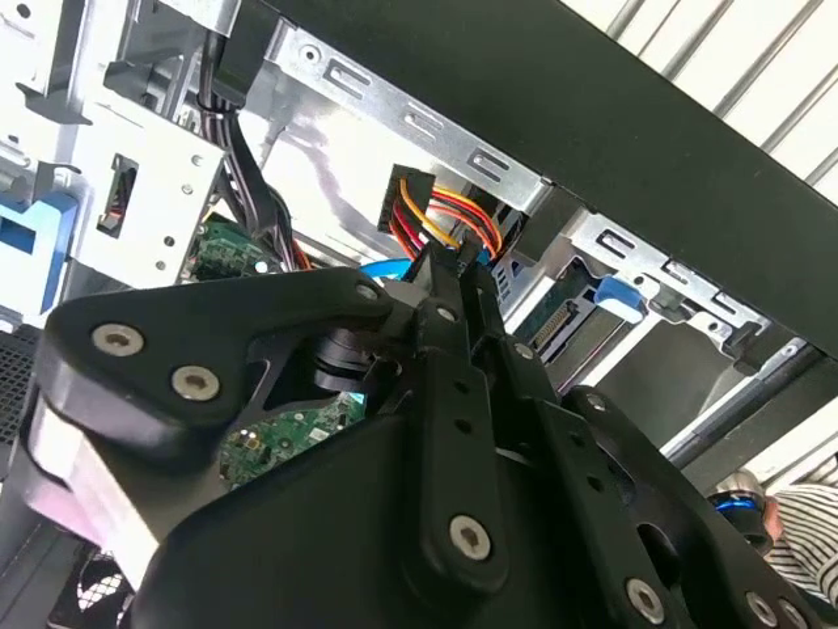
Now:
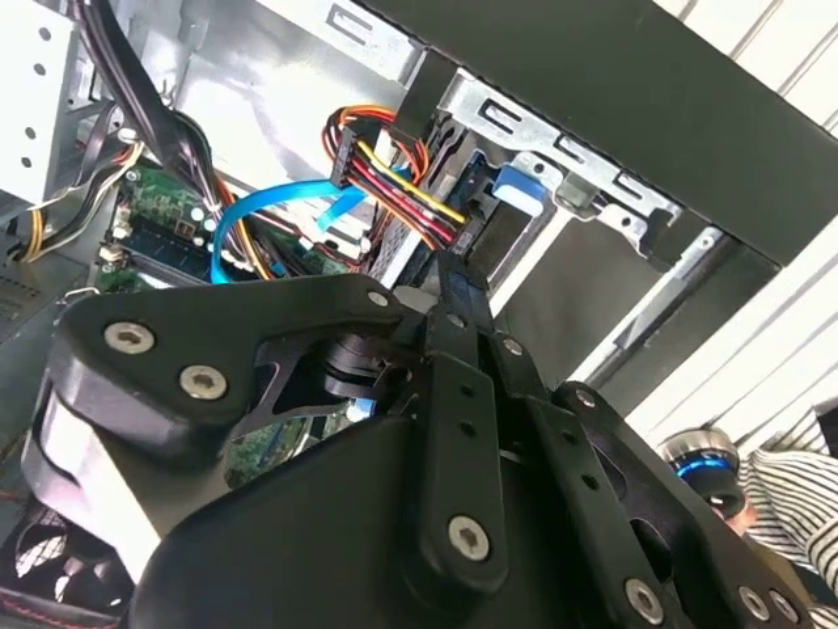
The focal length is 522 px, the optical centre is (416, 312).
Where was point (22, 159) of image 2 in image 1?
[157, 263]
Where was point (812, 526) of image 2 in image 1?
[823, 555]
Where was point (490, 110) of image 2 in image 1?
[607, 238]
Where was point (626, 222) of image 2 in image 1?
[713, 326]
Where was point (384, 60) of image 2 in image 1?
[514, 194]
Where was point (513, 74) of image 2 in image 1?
[636, 213]
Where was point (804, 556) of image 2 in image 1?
[816, 585]
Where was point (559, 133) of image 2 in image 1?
[667, 258]
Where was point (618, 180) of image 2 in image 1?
[716, 297]
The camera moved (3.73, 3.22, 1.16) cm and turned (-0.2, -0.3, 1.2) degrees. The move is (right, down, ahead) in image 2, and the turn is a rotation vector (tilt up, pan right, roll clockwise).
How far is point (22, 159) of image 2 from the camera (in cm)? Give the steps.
Same point in image 1: (157, 263)
Lens distortion: small
With the camera's turn undone = (157, 263) rotated by (0.2, 0.3, -1.2) degrees = (159, 267)
Parallax in x = 159 − 22 = 137 px
Pixels from centre = 159 − 416 = -257 px
Depth = (focal length × move right − pixels from centre × move ahead) / parallax = (522 × 3.73 − (-257) × 1.16) / 137 = (1947.06 − (-298.12)) / 137 = 2245.18 / 137 = 16.4 cm
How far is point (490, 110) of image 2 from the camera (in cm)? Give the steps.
Same point in image 1: (607, 238)
Lens distortion: small
With the camera's turn undone = (607, 238) rotated by (0.2, 0.3, -1.2) degrees = (609, 232)
Parallax in y = 232 − 110 = 122 px
Pixels from centre = 232 − 312 = -80 px
Depth = (focal length × move down − pixels from centre × move ahead) / parallax = (522 × 3.22 − (-80) × 1.16) / 122 = (1680.84 − (-92.8)) / 122 = 1773.64 / 122 = 14.5 cm
